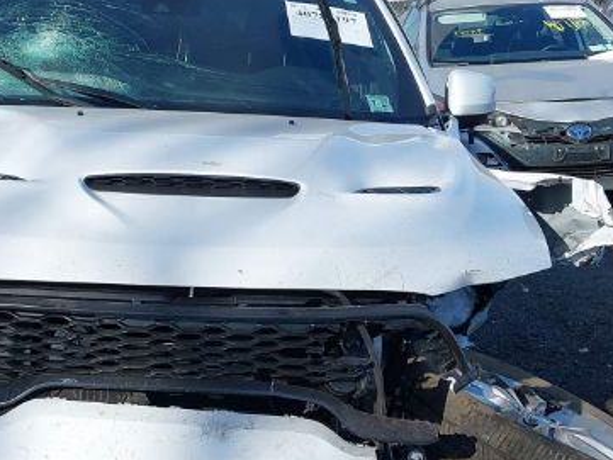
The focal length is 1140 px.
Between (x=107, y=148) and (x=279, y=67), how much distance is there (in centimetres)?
112

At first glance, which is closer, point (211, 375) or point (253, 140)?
point (211, 375)

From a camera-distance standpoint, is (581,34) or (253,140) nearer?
(253,140)

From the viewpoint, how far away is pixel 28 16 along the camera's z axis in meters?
4.11

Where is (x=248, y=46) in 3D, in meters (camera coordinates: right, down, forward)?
(-0.21, -0.65, 4.12)

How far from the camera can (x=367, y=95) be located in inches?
157

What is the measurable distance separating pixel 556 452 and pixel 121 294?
120cm

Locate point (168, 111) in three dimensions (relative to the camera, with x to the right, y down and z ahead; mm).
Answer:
(-439, -377, 3645)

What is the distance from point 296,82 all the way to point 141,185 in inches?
49.2

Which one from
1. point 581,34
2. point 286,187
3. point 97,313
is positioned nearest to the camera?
point 97,313

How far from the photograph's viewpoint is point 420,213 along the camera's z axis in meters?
2.90

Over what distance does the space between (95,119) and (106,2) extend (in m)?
0.92

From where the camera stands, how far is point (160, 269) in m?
2.53

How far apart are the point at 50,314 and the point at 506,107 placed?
22.0 feet

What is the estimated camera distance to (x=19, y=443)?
2429 millimetres

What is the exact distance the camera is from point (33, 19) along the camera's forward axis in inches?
161

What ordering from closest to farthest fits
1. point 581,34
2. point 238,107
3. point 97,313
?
point 97,313, point 238,107, point 581,34

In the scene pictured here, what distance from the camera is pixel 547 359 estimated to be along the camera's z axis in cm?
549

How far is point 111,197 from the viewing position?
9.10 ft

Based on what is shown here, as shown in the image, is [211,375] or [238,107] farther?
[238,107]

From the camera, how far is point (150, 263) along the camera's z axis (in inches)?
99.7

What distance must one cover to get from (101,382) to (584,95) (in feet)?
22.9

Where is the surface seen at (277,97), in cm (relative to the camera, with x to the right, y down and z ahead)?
(-10, -44, 389)
